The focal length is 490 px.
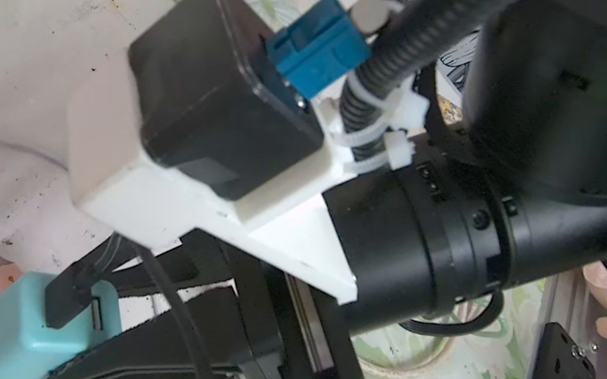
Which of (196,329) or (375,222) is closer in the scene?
(196,329)

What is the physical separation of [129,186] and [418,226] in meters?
0.10

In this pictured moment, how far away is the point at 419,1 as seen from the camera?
0.264ft

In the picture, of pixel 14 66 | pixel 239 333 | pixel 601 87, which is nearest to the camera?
pixel 601 87

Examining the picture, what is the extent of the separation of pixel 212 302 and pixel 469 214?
85mm

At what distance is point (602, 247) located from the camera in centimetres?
18.1

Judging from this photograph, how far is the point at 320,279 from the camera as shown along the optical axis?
0.14 meters

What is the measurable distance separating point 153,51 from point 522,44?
8.4cm

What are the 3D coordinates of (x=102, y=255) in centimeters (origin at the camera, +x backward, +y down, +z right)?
(-17.2, 2.2, -7.3)

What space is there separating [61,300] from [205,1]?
11.1 centimetres

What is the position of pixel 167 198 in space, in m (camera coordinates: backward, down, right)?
(-0.095, 0.002, -0.027)

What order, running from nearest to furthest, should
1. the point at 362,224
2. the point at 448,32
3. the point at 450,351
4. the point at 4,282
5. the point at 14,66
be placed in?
the point at 448,32 → the point at 362,224 → the point at 4,282 → the point at 14,66 → the point at 450,351

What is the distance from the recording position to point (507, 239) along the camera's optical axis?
170mm

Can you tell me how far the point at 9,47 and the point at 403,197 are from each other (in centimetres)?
27.8

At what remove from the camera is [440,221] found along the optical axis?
16.8cm

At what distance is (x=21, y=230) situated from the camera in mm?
277

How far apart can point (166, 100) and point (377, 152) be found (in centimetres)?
6.5

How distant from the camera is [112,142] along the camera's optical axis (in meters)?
0.09

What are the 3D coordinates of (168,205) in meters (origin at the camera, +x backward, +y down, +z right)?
(-0.097, 0.003, -0.027)

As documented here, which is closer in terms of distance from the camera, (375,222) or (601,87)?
(601,87)

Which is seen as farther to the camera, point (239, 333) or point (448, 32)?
point (239, 333)

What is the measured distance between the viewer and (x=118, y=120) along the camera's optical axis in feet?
0.30

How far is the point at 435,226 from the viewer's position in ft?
0.55
